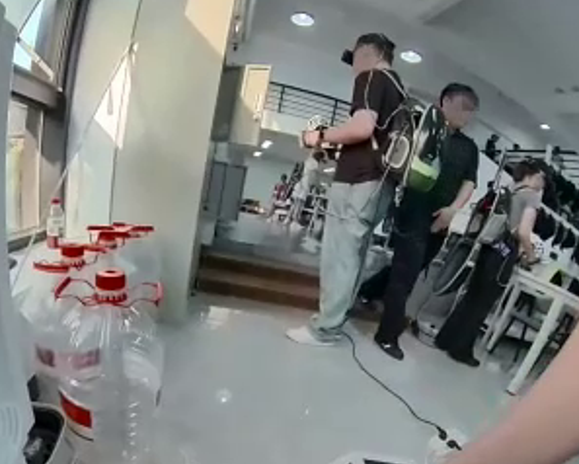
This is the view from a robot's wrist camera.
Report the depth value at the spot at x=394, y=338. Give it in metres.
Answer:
1.81
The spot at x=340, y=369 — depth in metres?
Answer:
1.42
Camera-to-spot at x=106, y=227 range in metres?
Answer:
0.99
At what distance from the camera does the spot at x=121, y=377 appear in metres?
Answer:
0.49
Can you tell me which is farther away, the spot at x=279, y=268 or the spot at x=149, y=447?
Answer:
spot at x=279, y=268
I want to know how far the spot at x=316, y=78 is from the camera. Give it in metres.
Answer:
6.89
